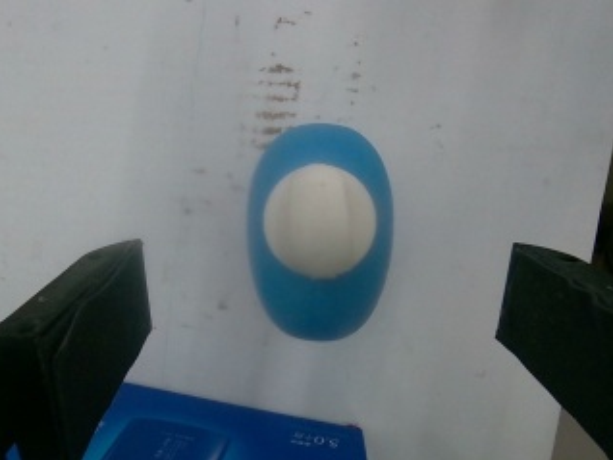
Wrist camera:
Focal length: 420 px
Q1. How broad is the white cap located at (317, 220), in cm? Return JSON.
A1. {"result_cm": 3.2}

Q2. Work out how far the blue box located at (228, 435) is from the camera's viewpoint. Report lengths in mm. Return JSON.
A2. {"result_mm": 278}

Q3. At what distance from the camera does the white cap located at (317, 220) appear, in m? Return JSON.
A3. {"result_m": 0.117}

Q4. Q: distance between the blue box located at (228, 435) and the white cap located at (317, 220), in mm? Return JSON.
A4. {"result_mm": 218}

